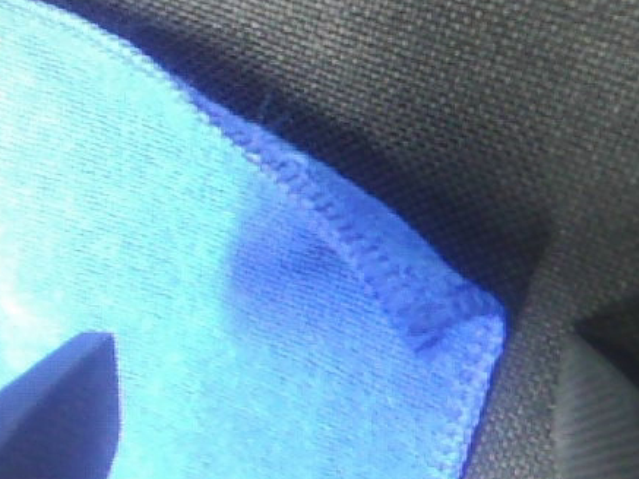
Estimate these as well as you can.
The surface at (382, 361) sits 12.6 cm from the camera.
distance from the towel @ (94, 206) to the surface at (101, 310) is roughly 2.1 cm
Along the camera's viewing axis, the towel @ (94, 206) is 14.1 cm out.
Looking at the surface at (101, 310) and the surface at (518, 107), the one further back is the surface at (101, 310).
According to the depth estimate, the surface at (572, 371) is 11.6 cm from the camera.
